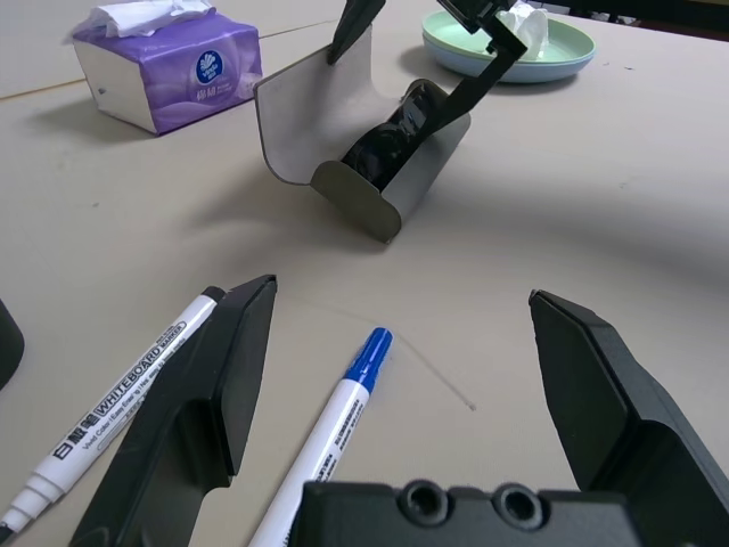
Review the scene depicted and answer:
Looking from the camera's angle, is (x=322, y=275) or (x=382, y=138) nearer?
(x=322, y=275)

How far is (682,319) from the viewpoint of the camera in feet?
0.730

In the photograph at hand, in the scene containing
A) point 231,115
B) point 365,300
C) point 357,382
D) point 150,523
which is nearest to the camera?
point 150,523

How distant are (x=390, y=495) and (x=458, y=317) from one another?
17.1cm

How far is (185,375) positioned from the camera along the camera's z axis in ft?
0.270

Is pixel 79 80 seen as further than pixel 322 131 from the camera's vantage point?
Yes

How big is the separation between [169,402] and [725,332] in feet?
0.826

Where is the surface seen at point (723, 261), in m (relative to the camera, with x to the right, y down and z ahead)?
(0.206, -0.009, 0.254)

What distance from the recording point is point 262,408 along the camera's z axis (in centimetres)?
18.5

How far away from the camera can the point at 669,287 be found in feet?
0.783

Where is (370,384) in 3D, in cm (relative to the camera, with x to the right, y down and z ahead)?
(0.3, 4.5, 18.9)

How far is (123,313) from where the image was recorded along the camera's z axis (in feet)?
0.727

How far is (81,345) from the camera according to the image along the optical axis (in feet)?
0.678

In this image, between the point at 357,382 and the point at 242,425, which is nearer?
the point at 242,425

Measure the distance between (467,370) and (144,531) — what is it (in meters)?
0.157

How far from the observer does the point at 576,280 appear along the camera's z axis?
24.3cm

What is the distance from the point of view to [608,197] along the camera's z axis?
0.303m

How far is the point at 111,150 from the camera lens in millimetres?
339

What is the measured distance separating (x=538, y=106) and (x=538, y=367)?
0.303 metres

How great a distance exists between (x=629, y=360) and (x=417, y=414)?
0.107 m

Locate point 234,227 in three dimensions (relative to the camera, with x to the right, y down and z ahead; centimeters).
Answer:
(-7.9, -3.0, 27.4)

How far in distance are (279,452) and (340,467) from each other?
2.4 centimetres

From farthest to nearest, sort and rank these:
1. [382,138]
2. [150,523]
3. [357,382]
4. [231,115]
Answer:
[231,115]
[382,138]
[357,382]
[150,523]
